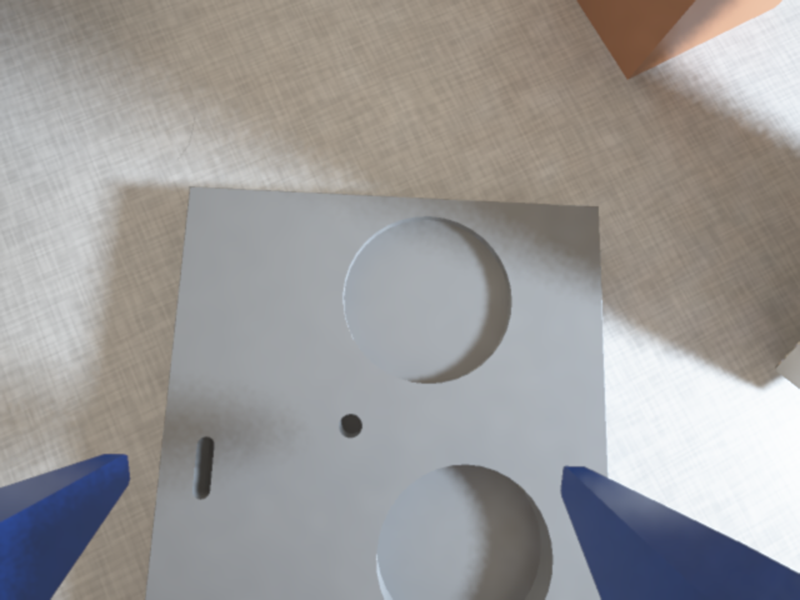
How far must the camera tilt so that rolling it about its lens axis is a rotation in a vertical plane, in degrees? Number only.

81

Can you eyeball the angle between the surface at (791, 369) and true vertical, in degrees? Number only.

0

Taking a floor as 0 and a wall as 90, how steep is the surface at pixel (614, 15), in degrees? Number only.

90

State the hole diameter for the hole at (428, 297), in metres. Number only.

0.05

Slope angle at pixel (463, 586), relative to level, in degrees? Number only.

0

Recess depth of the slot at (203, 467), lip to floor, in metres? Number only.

0.01

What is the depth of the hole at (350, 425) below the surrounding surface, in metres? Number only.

0.01

